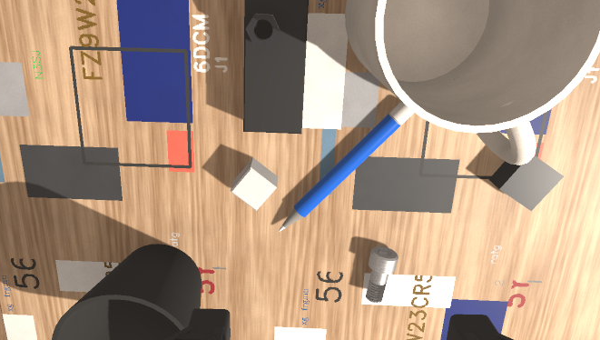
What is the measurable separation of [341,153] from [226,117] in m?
0.079

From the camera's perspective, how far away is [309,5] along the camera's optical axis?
0.929ft

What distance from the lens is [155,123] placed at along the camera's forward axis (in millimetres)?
306

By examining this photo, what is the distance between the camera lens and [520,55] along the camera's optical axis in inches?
9.20

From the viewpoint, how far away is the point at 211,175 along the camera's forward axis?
31.8 centimetres

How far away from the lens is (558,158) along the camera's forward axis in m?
0.317

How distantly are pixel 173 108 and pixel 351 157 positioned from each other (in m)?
0.119

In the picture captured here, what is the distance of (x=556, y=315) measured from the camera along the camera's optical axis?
35.7 centimetres

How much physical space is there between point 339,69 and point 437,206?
0.115 meters

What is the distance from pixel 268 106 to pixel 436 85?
0.097 m

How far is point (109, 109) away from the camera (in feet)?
0.991

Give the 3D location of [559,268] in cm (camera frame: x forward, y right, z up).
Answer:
(34.4, 18.2, -6.9)

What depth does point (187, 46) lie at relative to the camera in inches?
11.41

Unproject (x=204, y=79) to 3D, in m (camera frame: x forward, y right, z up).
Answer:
(0.297, -0.060, 0.057)
